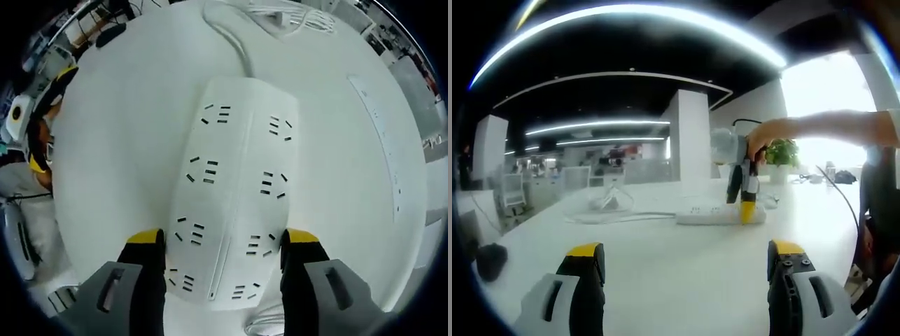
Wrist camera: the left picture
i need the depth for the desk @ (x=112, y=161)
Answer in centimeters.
Estimated at 14.0cm.
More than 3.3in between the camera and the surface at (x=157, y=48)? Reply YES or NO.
YES
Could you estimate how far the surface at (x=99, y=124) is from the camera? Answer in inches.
I'd estimate 5.8in.
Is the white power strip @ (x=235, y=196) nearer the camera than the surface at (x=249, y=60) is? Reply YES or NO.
YES
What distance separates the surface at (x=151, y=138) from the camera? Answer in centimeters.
14.2cm from the camera.
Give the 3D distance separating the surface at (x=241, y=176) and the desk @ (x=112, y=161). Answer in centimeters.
Looks like 14.9cm.
